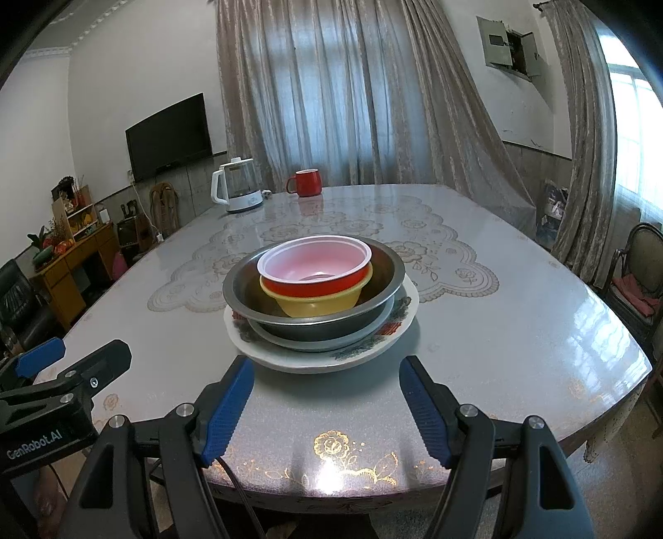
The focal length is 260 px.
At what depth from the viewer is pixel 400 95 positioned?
4.584ft

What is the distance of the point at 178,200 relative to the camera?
81.29 inches

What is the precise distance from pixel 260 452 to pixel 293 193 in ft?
2.754

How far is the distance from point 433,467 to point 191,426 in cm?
16.2

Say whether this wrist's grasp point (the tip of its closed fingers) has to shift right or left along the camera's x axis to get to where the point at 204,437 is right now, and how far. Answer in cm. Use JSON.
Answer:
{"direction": "left", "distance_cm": 3.9}

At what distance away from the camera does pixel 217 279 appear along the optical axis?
40.1 centimetres

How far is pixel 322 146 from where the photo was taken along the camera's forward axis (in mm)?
1727

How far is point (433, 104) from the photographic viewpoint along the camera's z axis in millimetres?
1366

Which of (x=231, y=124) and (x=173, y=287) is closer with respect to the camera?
(x=173, y=287)

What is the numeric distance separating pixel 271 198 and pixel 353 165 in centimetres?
118.9

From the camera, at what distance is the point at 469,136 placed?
1407mm

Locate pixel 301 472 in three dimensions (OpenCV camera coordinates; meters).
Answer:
(-0.018, 0.131, 0.147)

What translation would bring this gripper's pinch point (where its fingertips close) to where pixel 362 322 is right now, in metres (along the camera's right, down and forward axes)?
(0.028, -0.009, 0.078)

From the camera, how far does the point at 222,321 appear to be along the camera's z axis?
30.4 centimetres

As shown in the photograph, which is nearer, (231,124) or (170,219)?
(231,124)

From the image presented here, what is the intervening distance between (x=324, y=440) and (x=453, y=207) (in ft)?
2.217

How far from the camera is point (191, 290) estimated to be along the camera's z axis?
38.2cm

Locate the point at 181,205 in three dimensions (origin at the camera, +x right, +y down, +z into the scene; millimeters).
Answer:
(-1416, -819, 2097)

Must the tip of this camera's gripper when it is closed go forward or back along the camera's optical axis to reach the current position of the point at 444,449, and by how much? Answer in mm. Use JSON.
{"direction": "back", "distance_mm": 68}

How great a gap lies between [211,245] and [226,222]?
0.570 feet

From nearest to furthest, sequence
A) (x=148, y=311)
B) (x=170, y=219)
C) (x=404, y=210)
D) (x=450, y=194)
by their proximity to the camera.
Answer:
(x=148, y=311) < (x=404, y=210) < (x=450, y=194) < (x=170, y=219)

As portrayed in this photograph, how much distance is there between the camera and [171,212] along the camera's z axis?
2.052 metres

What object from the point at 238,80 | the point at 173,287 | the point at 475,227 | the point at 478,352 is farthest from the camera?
the point at 238,80

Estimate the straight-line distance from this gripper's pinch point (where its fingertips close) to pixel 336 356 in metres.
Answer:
0.065

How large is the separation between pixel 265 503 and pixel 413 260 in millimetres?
374

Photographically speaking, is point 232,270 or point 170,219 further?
point 170,219

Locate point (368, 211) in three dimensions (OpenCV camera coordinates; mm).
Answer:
(108, -202, 631)
